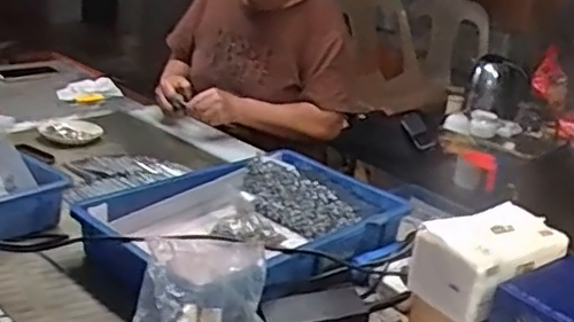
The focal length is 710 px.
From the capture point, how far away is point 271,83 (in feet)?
4.679

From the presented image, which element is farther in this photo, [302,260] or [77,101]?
[77,101]

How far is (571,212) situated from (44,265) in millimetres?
1732

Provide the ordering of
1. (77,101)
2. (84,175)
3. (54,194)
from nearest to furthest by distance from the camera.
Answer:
(54,194) → (84,175) → (77,101)

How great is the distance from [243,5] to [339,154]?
0.611 metres

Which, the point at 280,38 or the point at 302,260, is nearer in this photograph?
the point at 302,260

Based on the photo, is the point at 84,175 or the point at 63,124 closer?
the point at 84,175

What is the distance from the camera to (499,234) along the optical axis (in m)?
0.753

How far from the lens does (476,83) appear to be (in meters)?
2.047

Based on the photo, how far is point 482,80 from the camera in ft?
6.583

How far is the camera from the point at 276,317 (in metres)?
0.813

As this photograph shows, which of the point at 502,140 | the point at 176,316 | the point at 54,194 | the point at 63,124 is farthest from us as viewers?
the point at 502,140

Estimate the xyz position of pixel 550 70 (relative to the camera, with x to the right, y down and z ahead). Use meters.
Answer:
(0.764, -0.263, 2.033)

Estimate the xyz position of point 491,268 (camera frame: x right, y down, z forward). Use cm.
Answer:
(20.9, 11.0, 71.3)

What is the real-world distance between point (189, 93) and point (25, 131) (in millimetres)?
316

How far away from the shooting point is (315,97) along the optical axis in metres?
1.409

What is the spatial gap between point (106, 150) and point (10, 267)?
0.383 meters

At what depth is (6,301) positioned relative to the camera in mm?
846

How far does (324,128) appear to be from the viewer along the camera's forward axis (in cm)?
140.3

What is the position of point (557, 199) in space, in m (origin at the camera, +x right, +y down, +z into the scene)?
(0.827, 0.119, 2.138)

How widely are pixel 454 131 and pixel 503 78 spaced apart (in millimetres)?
275

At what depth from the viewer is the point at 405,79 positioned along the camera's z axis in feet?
8.724

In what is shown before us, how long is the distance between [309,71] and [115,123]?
1.352 ft
